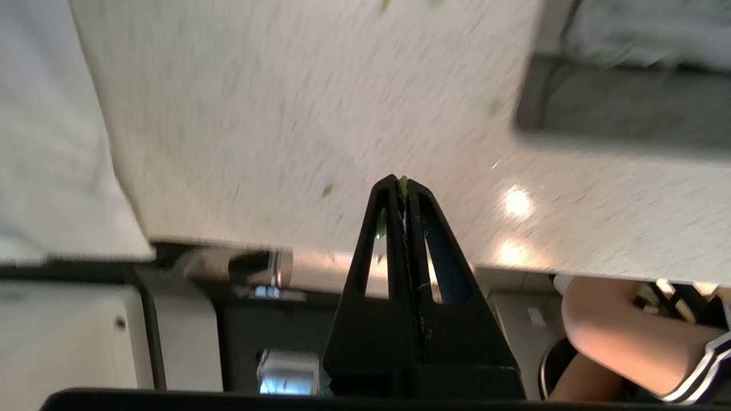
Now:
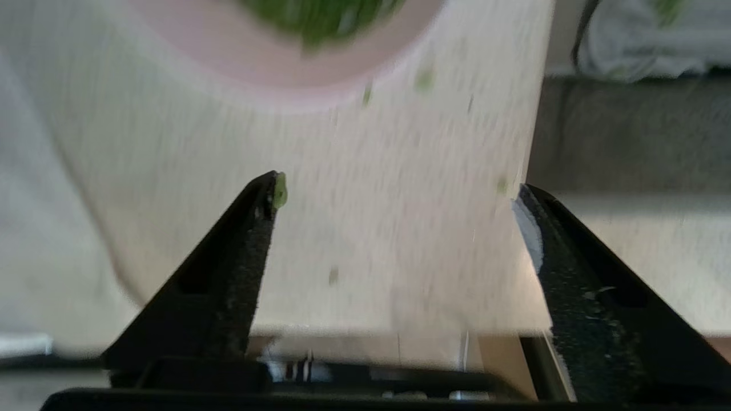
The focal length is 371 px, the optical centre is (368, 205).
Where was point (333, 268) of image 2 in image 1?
[329, 182]
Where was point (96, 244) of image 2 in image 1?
[95, 132]
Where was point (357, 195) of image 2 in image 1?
[362, 105]
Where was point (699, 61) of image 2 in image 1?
[669, 55]
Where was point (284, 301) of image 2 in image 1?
[275, 212]
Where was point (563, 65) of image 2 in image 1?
[552, 43]
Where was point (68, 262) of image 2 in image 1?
[62, 149]
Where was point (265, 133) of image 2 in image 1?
[285, 30]
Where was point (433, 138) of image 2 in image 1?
[438, 56]
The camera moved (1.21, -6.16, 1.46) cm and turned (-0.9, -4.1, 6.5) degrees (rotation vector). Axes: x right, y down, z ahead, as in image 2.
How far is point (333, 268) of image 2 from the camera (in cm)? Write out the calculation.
In image 1: (329, 182)
Lens distortion: small
Corrected for the turn = (329, 182) rotated by (0.9, 4.1, -6.5) degrees = (353, 179)
Disparity in y = 179 - 268 = -89 px
Pixels from centre = 179 - 205 = -26 px
Depth = (focal length * move down - pixels from centre * move ahead) / disparity = (371 * (-6.16) - (-26) * 1.46) / (-89) = (-2285.36 - (-37.96)) / (-89) = -2247.4 / (-89) = 25.3 cm
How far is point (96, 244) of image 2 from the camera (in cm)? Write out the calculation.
In image 1: (95, 132)
Lens distortion: small
Corrected for the turn = (95, 132) rotated by (0.9, 4.1, -6.5) degrees = (127, 158)
Disparity in y = 158 - 244 = -86 px
Pixels from centre = 158 - 205 = -47 px
Depth = (focal length * move down - pixels from centre * move ahead) / disparity = (371 * (-6.16) - (-47) * 1.46) / (-86) = (-2285.36 - (-68.62)) / (-86) = -2216.74 / (-86) = 25.8 cm
